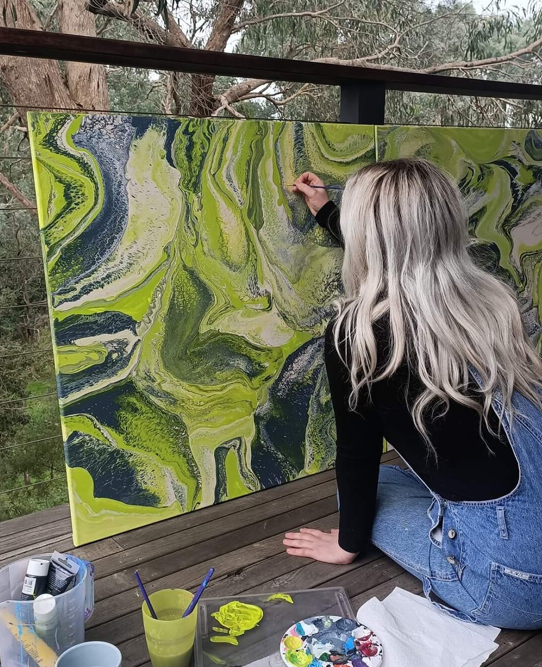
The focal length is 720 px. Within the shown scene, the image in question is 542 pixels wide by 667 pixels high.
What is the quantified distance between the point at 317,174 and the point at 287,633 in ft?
3.92

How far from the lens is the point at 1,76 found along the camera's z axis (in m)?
5.76

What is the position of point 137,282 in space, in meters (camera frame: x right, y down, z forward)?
(-0.32, -0.12, 1.74)

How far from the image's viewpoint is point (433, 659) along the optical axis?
4.41 ft

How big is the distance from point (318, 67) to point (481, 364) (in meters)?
1.06

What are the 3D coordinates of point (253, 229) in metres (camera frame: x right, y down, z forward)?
(-0.05, -0.28, 1.91)

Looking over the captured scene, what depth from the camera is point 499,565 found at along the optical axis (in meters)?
1.34

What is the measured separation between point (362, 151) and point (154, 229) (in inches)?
28.1

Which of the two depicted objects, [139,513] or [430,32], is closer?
[139,513]

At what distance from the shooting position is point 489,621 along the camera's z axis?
143 centimetres

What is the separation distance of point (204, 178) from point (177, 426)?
63cm

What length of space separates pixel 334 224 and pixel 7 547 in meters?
1.17

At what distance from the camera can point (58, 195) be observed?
1.60 metres

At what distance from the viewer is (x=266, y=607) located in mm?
1500

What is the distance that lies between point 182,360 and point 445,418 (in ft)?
2.46

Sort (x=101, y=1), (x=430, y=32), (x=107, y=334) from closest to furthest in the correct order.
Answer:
(x=107, y=334) < (x=101, y=1) < (x=430, y=32)

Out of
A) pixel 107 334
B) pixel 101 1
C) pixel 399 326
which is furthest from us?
pixel 101 1

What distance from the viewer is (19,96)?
5.85 metres

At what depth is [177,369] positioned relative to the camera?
1832 mm

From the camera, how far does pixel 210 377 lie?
6.21ft

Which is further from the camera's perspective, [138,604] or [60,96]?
[60,96]

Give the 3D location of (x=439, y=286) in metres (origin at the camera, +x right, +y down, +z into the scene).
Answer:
(0.32, -0.09, 1.37)

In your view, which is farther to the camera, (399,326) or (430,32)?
(430,32)
